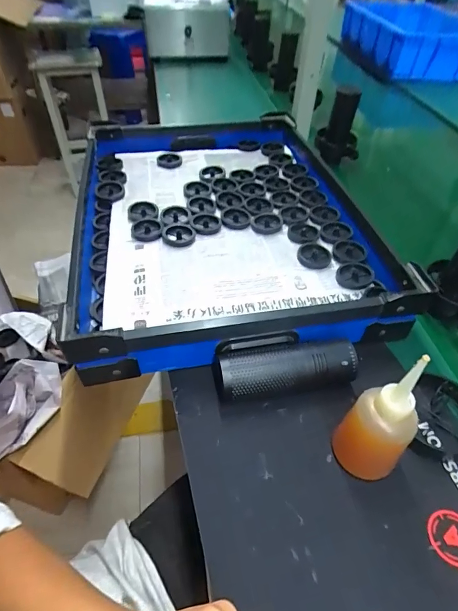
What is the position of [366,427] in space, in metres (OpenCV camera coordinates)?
(0.132, 0.117, 0.364)

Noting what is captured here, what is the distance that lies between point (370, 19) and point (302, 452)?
1.777 meters

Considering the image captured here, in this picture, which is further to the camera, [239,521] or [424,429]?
[424,429]

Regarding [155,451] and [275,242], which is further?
[155,451]

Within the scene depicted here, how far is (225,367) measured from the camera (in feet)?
1.438

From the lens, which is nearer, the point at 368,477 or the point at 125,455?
the point at 368,477

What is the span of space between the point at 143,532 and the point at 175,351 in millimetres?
266

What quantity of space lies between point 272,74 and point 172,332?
1.406m

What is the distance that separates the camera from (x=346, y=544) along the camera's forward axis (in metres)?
0.359

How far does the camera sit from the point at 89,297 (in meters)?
0.574

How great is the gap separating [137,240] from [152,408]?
2.799 ft

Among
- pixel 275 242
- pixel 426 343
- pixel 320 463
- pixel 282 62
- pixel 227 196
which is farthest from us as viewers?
pixel 282 62

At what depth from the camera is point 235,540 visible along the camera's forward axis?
14.14 inches

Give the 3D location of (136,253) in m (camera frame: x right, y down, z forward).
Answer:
(-0.150, -0.084, 0.618)

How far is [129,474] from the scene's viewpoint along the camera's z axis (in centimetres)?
123.7

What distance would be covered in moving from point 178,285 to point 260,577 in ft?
1.183

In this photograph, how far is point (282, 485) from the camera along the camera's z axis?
0.394 m

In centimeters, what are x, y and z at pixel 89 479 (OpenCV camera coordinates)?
(-31.8, 39.6, 86.3)

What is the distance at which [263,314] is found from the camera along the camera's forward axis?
0.453 meters

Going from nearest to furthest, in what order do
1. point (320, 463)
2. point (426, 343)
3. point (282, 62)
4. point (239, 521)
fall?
point (239, 521), point (320, 463), point (426, 343), point (282, 62)

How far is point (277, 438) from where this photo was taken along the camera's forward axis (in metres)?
0.433

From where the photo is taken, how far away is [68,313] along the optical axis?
455 millimetres

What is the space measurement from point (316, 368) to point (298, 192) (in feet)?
1.404
